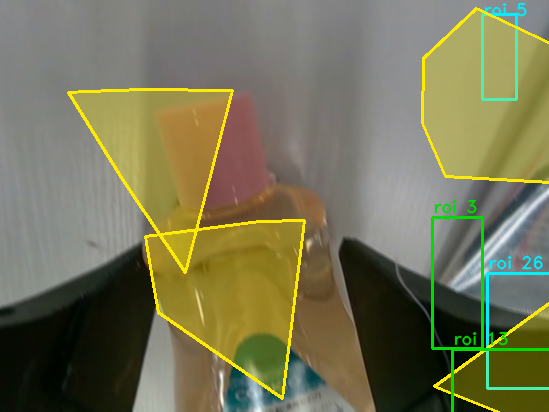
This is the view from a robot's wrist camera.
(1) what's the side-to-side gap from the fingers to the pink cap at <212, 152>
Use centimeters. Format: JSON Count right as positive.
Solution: {"right_cm": -1.2}
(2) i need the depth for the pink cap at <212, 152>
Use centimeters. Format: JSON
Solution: {"answer_cm": 10.7}
